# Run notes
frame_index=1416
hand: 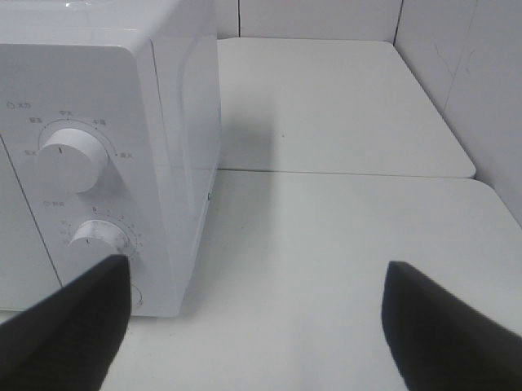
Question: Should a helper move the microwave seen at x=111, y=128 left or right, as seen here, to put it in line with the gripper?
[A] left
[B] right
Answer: [B] right

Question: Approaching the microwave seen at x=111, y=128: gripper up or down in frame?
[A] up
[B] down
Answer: [A] up

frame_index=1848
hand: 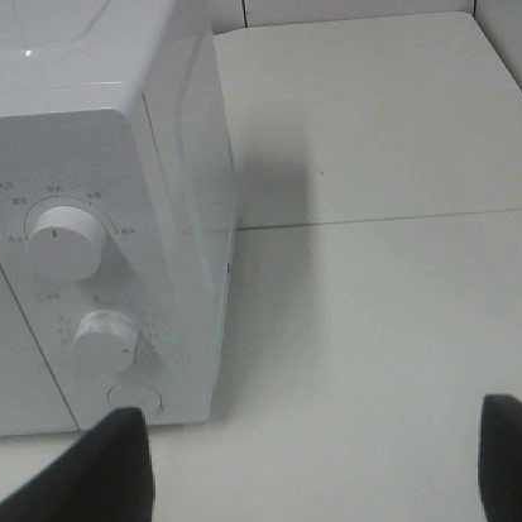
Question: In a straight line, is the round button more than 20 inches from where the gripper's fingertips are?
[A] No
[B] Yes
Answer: [A] No

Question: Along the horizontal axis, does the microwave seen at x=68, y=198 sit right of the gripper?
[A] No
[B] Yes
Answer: [A] No

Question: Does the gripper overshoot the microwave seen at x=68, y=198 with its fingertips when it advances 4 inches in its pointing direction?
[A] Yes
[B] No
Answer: [B] No

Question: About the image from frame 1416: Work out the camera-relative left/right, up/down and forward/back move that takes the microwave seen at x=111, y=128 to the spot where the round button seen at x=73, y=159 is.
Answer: 0.8 inches to the left, then 0.8 inches down, then 0.2 inches back

